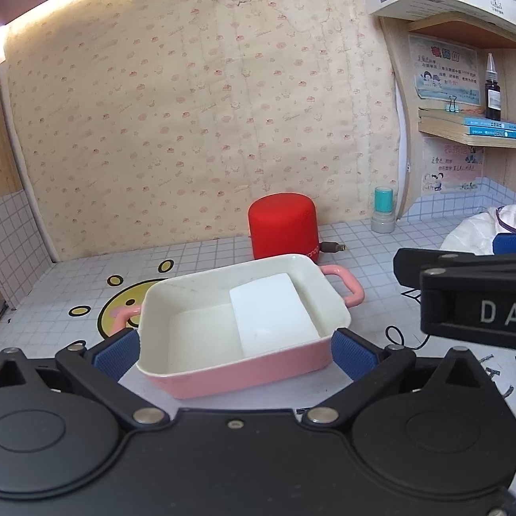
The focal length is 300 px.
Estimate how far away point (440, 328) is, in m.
0.07
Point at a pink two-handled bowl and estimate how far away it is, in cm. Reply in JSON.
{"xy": [192, 355], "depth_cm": 23.8}
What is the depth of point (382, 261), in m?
0.32
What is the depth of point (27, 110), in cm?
32.1
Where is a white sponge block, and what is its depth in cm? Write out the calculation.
Position in the image: (273, 319)
Endpoints: (236, 322), (302, 305)
Span in pixels = sqrt((302 - 236)^2 + (322 - 305)^2) = 68 px
True span: about 5.6 cm
Distance from the camera = focal length * true span / span in pixels = 300 * 5.6 / 68 = 24.7 cm
